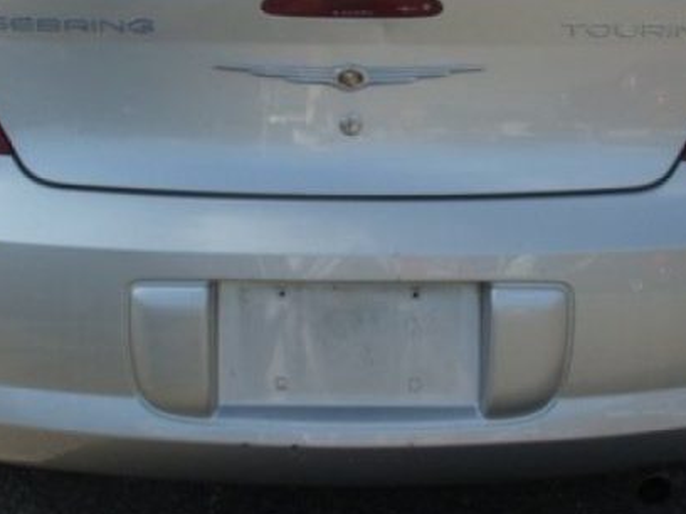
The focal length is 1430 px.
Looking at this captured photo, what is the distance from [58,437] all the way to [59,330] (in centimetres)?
18

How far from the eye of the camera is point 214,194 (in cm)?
232

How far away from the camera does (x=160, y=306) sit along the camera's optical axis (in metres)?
2.30

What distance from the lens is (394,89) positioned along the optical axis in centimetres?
234

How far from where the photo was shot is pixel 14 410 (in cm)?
239

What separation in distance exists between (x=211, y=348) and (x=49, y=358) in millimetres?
274

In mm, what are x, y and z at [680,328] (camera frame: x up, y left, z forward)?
(-118, -558, 2398)

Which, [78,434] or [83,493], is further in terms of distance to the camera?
[83,493]

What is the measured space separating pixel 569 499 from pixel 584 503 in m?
0.03

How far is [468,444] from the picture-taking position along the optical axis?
2349 millimetres

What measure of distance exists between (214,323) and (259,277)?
0.11m

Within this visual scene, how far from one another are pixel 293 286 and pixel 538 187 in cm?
44

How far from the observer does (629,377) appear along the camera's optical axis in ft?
7.84

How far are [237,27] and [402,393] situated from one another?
655 mm

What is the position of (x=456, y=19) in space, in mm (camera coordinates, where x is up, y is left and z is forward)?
(392, -187, 2345)

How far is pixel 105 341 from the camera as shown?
7.63ft

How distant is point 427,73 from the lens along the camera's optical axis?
2349 mm

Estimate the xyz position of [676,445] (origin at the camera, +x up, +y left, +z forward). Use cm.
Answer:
(-32, -56, 246)

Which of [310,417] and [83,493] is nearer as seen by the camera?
[310,417]

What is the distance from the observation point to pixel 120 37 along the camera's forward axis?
2.34 m

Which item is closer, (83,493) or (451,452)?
(451,452)
